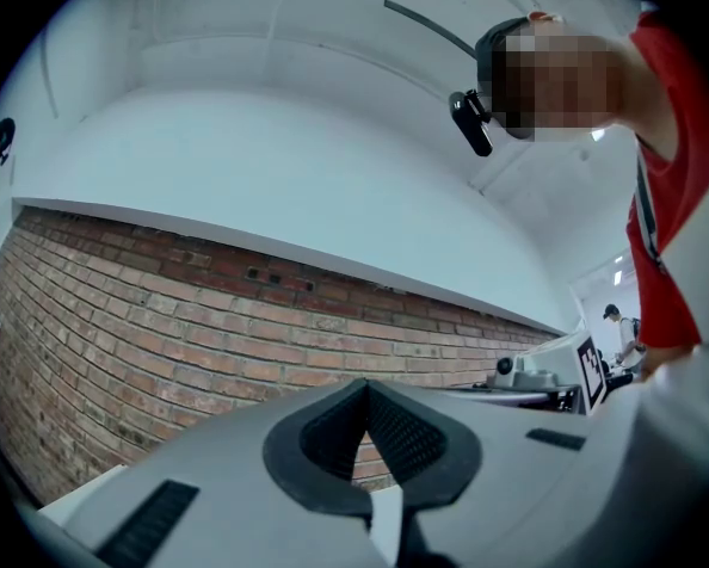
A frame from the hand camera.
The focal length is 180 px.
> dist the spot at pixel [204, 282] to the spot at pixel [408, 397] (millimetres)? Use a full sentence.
Measured in 3D, the distance from the spot at pixel [204, 282] to the spot at pixel [408, 397] is 655 mm.
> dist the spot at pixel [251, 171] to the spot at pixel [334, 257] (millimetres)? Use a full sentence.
Measured in 3D, the distance from the spot at pixel [251, 171] to the spot at pixel [334, 257] is 472 mm.
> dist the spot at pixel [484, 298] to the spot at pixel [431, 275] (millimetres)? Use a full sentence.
Measured in 3D, the distance from the spot at pixel [484, 298] to the spot at pixel [431, 275] is 358 mm.
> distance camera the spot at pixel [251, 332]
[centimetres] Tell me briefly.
The depth of the spot at pixel [251, 332] is 49 cm.
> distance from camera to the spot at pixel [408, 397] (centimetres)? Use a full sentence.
In camera coordinates, the spot at pixel [408, 397] has a depth of 8 cm.
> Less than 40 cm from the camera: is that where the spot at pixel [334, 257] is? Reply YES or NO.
NO
